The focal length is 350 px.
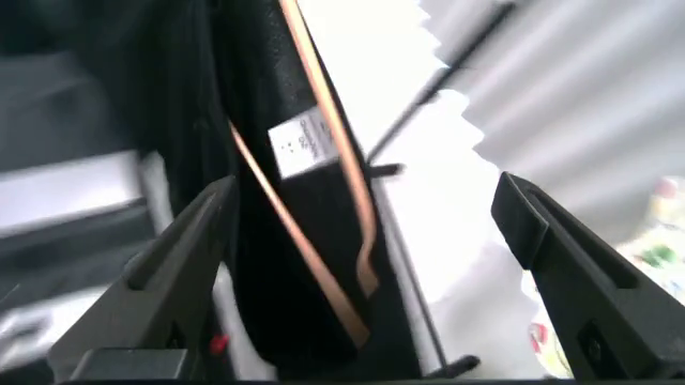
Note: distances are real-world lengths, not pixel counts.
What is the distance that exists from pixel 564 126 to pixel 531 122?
120 millimetres

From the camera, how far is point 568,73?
110.6 centimetres

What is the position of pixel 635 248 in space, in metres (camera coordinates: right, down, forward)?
(0.489, 0.097, 0.547)

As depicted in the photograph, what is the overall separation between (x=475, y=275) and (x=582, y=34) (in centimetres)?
86.9

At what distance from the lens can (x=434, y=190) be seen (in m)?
1.355

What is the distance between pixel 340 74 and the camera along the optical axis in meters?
1.411

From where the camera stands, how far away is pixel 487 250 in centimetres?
132.6

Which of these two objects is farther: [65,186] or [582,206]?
[582,206]

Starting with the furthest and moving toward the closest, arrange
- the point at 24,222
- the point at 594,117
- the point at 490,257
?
the point at 490,257 > the point at 594,117 > the point at 24,222

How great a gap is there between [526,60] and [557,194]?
493mm

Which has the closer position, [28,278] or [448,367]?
[28,278]

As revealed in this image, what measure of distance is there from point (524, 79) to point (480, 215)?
0.538 metres

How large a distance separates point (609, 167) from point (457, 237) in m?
0.532

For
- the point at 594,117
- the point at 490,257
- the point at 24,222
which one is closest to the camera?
the point at 24,222

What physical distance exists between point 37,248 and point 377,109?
1259 mm

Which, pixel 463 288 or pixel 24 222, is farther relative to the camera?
pixel 463 288

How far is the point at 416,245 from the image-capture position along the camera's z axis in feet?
4.047

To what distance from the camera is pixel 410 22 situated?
5.550 feet

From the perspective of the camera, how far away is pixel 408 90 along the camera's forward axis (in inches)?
59.54

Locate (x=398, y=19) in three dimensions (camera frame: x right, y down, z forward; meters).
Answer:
(0.301, -0.833, 1.671)

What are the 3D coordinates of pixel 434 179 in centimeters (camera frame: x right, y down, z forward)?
(38.8, -4.3, 137.7)

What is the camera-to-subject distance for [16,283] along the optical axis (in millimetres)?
287

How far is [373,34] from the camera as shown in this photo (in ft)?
5.164
